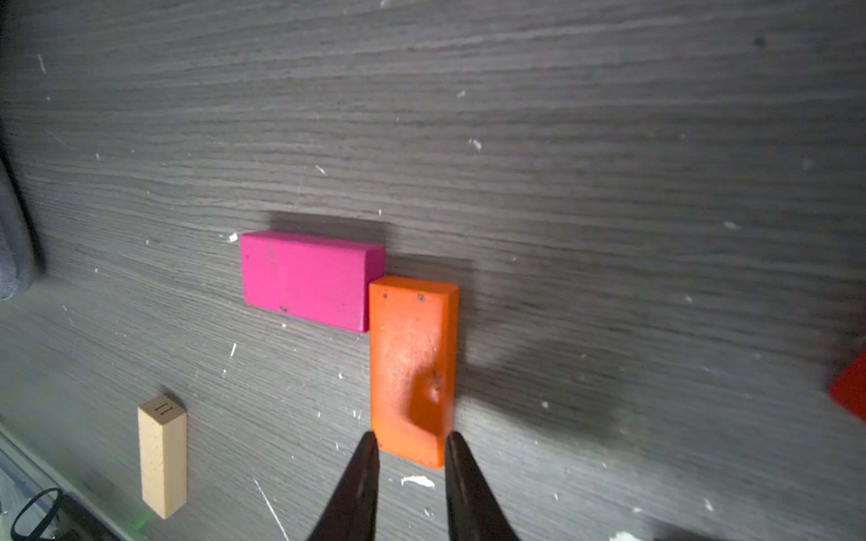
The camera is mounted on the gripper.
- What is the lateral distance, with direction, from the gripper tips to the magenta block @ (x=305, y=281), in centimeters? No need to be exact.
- left by 4 cm
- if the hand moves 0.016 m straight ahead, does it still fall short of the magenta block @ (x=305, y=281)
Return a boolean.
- true
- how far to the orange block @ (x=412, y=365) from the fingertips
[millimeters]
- 23 mm
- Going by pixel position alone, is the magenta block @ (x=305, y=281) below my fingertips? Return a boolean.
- false
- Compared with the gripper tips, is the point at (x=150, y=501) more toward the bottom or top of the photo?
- bottom
